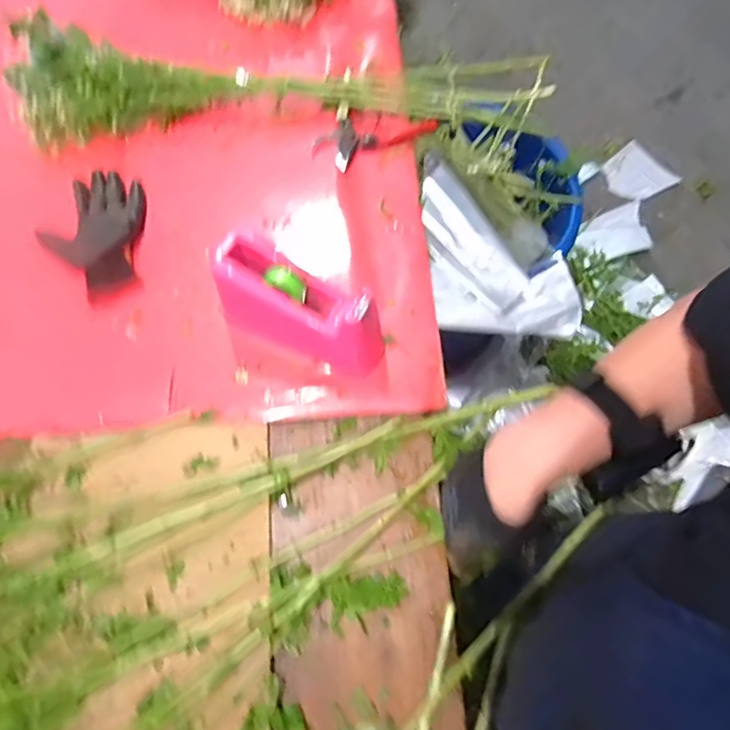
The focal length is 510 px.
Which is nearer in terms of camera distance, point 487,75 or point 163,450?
point 163,450

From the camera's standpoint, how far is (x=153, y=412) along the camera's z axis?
590mm

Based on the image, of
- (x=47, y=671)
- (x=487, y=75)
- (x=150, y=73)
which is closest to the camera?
(x=47, y=671)

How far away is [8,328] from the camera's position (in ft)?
2.112

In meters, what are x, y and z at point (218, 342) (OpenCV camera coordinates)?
(-0.182, -0.028, 0.628)

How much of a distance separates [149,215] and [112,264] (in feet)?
0.287

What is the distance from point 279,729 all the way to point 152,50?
100.6 cm

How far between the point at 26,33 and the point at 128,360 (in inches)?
20.96

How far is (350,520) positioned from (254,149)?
554 millimetres

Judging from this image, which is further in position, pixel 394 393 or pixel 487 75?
pixel 487 75

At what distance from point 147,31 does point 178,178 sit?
37.4 centimetres

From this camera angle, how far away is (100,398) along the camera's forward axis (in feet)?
1.969

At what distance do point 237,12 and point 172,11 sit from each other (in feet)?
0.402

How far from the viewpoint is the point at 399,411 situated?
0.591 meters

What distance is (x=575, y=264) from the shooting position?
1647 millimetres

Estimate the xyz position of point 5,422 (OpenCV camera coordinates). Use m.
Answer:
(-0.417, 0.067, 0.585)

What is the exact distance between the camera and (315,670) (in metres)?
0.503

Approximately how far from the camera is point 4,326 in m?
0.645

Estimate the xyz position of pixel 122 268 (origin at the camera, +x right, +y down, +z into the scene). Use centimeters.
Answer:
(-31.6, -12.6, 65.8)

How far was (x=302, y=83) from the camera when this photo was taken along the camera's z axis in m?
0.766

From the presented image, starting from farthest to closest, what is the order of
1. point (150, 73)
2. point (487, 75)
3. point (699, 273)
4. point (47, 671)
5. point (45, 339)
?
point (699, 273)
point (487, 75)
point (150, 73)
point (45, 339)
point (47, 671)

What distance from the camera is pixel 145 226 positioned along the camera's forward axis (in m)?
0.681

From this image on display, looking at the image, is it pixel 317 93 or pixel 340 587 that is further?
pixel 317 93
